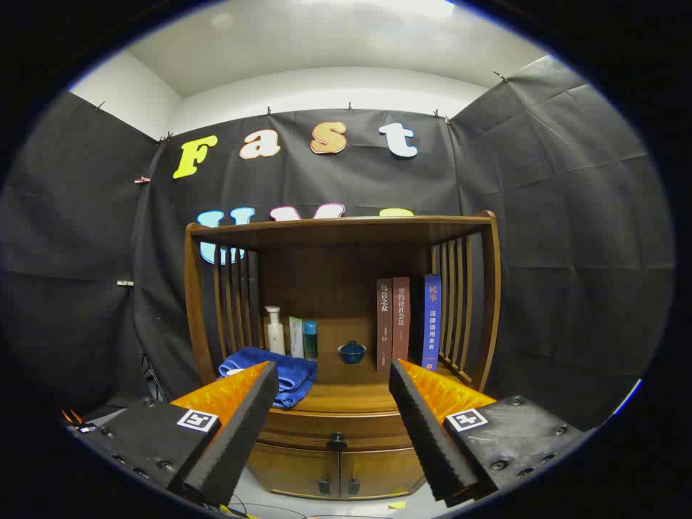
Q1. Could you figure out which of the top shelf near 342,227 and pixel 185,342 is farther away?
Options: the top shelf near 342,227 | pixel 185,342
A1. pixel 185,342

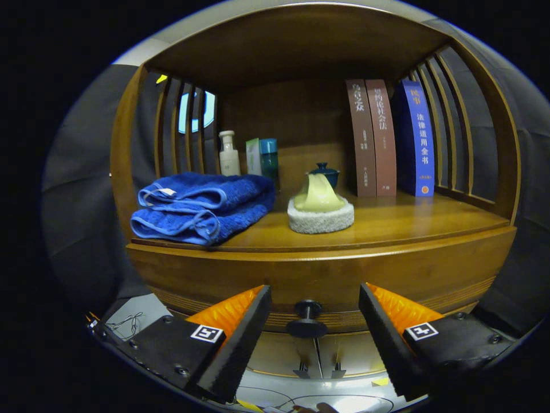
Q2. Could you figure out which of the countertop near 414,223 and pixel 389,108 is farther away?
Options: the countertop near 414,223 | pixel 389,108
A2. pixel 389,108

